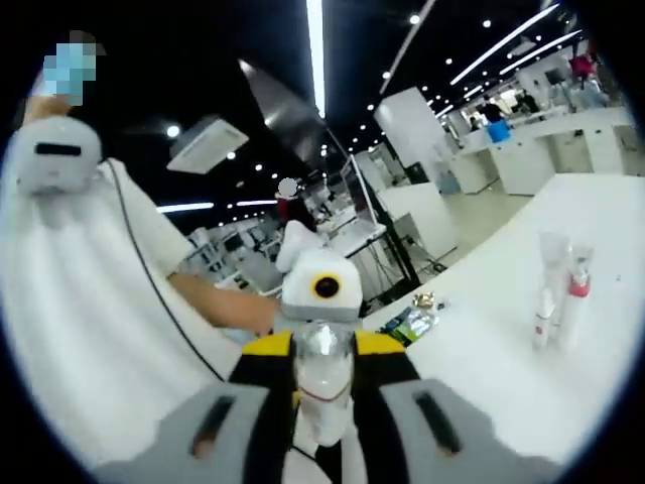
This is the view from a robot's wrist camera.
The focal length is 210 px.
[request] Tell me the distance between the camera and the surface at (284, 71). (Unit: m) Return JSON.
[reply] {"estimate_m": 2.05}
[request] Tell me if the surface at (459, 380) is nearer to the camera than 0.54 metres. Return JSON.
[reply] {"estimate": true}
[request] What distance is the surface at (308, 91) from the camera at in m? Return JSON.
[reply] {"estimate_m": 2.72}
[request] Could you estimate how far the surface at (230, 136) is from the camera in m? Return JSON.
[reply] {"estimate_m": 2.38}
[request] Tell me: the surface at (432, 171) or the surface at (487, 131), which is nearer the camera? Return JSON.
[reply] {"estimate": "surface at (487, 131)"}
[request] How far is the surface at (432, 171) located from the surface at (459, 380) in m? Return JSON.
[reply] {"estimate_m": 4.55}
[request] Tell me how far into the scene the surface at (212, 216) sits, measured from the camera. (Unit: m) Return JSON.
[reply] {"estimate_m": 4.94}
